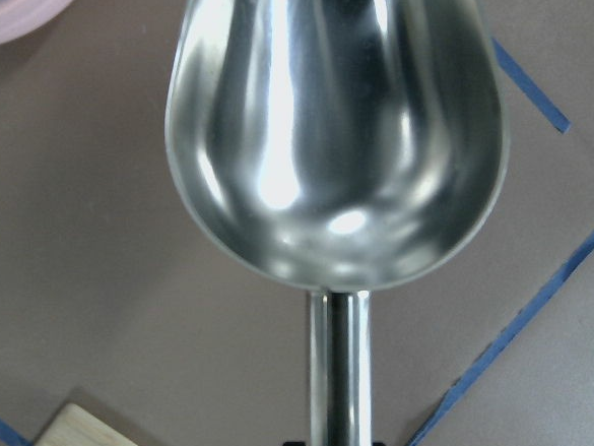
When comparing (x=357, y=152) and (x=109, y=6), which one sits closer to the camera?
(x=357, y=152)

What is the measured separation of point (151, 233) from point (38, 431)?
145 mm

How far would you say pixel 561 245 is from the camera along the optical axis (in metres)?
0.33

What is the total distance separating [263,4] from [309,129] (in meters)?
0.04

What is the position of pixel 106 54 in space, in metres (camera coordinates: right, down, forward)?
(-0.116, -0.102, 0.282)

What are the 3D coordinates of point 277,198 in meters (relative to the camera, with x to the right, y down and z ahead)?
(-0.006, -0.007, 0.134)

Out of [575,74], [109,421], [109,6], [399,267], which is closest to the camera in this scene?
[399,267]

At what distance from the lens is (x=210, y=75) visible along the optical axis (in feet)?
0.45

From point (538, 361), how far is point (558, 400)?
3.5 cm

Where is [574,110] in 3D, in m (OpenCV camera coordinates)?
(0.193, -0.079, 0.326)

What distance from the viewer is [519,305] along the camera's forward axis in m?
0.33

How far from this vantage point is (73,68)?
11.04 inches

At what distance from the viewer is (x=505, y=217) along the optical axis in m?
0.33

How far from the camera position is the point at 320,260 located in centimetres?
13.0

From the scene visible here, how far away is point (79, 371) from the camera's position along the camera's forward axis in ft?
0.98

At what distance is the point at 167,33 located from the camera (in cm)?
28.6

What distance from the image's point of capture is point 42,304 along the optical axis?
29.1cm

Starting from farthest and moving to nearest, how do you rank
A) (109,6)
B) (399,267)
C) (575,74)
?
(575,74) > (109,6) > (399,267)

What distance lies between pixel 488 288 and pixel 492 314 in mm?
19

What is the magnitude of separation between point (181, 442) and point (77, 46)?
0.26m

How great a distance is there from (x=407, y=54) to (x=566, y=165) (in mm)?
244

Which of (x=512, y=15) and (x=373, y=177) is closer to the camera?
(x=373, y=177)
